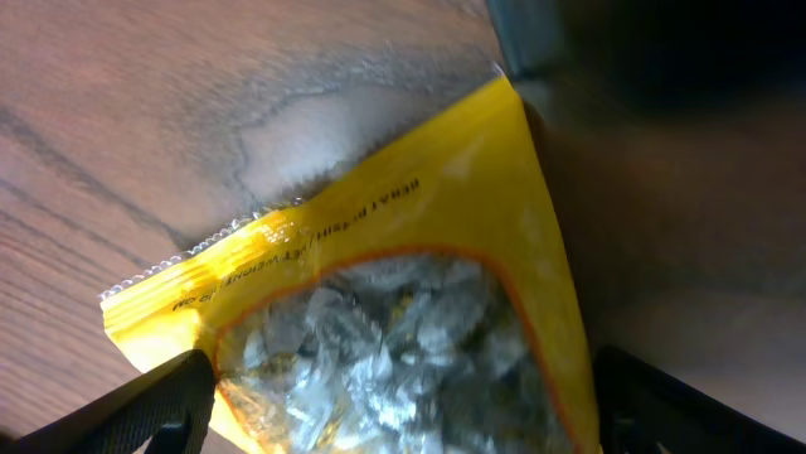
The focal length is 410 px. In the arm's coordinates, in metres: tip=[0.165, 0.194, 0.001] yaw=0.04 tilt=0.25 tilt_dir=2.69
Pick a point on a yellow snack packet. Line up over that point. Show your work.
Yellow snack packet: at (375, 309)
Going straight down, the gripper lands at: (398, 375)
Offset right in the image ≈ -0.004 m
Offset up in the image ≈ 0.019 m
Image right, in the arm's axes = (cos(yaw), sin(yaw)) = (cos(0.04), sin(0.04)) = (0.999, 0.040)
Image up, in the arm's axes = (-sin(yaw), cos(yaw)) = (-0.040, 0.999)
Move = offset right · image right + offset up · image up = -0.004 · (0.999, 0.040) + 0.019 · (-0.040, 0.999) = (-0.005, 0.019) m
Goal = tip + move = (0.165, 0.194) + (-0.005, 0.019) = (0.160, 0.213) m
Distance to move = √((-0.005)² + 0.019²) = 0.01965 m
Lined up before the move (within 0.02 m)? 0.01965 < 0.02, so yes
